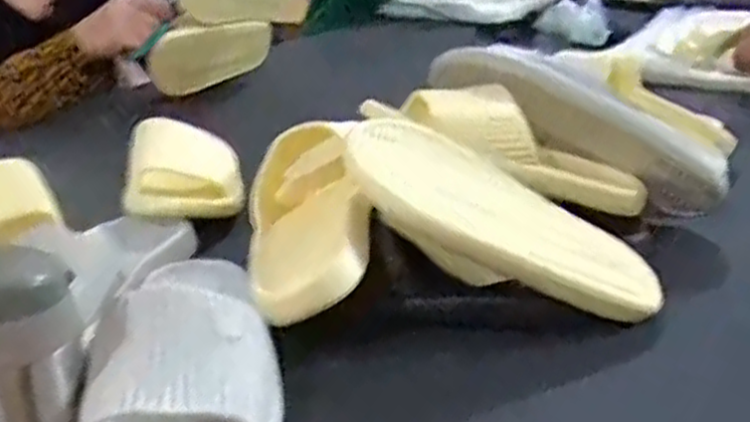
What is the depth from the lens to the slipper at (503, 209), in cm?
57.1
